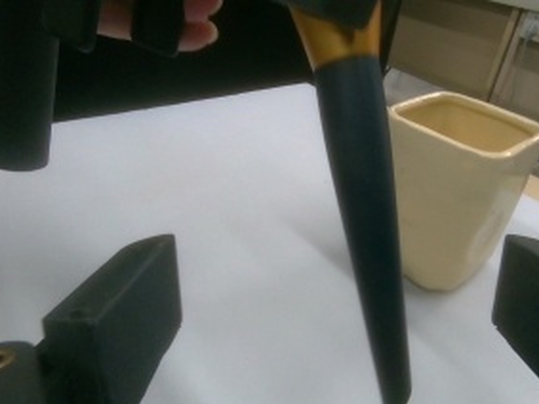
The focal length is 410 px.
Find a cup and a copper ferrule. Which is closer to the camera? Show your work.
Cup: pixel (448, 233), depth ≈ 24.7 cm
Copper ferrule: pixel (334, 42), depth ≈ 9.5 cm
Compare the depths: 9.5 < 24.7
Closer: copper ferrule
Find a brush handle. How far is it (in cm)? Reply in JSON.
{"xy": [347, 79], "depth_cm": 9.8}
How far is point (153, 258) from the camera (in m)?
0.086
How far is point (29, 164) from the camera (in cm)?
15.2
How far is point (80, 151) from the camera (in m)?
0.392
